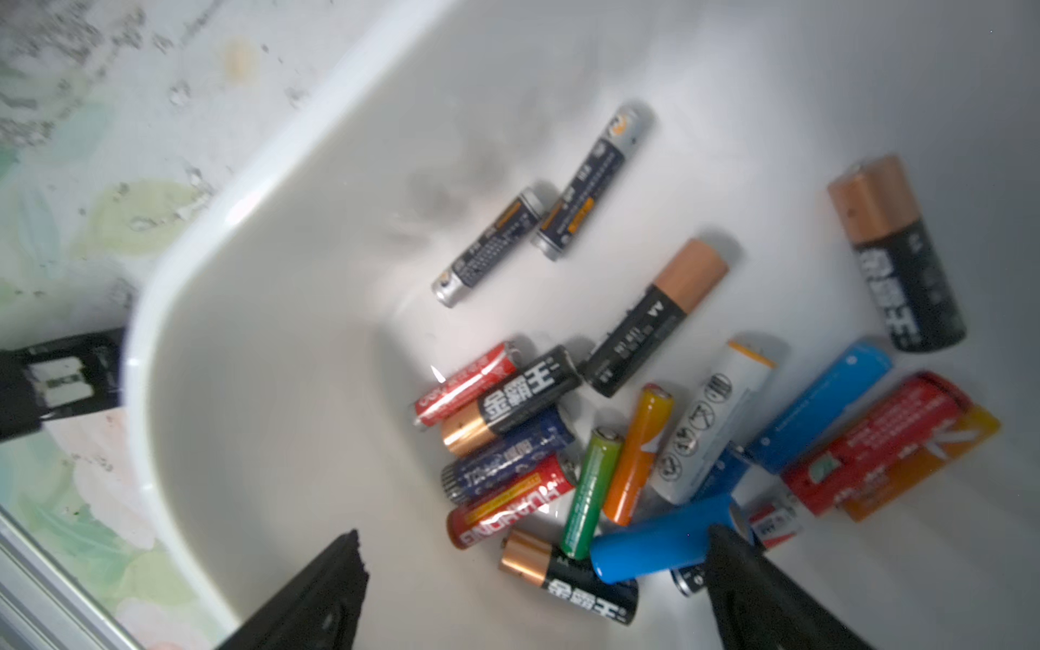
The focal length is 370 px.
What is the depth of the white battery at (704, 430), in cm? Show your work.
Actual size ~ 5.2 cm
Opposite edges: (663, 497), (754, 351)
Size in the image = sqrt((754 - 663)**2 + (497 - 351)**2) = 172 px
Depth = focal length * actual size / size in the image = 370 * 5.2 / 172 = 11.2 cm
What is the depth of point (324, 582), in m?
0.074
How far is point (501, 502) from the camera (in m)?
0.128
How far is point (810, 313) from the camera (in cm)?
10.7
